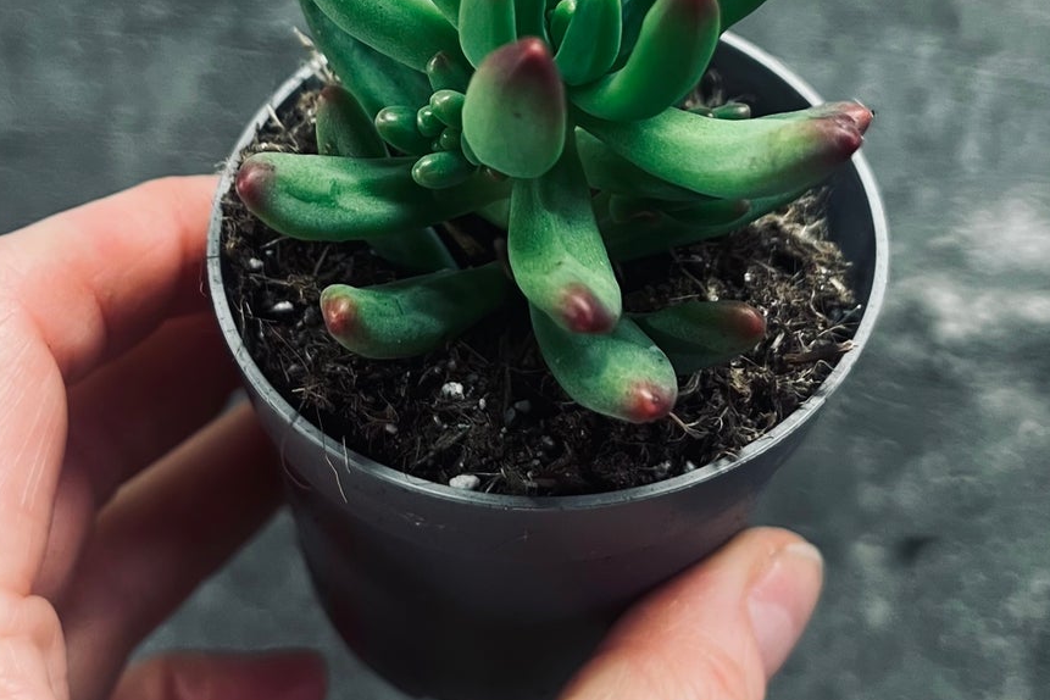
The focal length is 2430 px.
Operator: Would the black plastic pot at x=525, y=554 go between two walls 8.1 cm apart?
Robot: Yes
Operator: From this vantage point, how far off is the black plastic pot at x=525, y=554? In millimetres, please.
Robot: The distance from the camera to the black plastic pot at x=525, y=554 is 205 mm.
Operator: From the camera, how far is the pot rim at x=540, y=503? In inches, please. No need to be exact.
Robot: The depth of the pot rim at x=540, y=503 is 8 in.
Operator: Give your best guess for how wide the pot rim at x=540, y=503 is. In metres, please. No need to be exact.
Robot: The real width of the pot rim at x=540, y=503 is roughly 0.05 m.
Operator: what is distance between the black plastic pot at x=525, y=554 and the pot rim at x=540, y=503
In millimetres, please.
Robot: Measured point to point, the black plastic pot at x=525, y=554 and the pot rim at x=540, y=503 are 10 mm apart.
